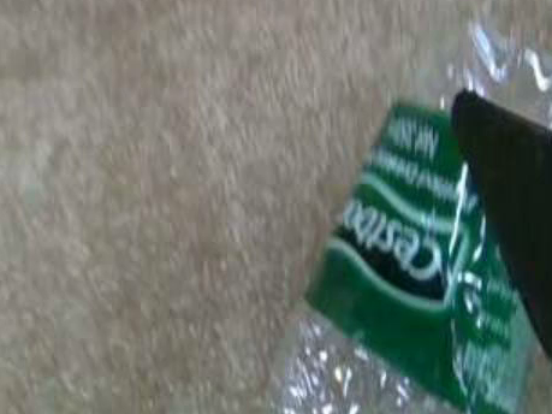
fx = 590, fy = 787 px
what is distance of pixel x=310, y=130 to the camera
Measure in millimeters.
232 millimeters
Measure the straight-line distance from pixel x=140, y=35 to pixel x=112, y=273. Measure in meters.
0.087 meters
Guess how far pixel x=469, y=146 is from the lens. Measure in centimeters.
12.2 centimeters
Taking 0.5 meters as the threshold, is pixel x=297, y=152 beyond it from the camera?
No
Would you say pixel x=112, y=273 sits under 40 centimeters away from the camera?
Yes
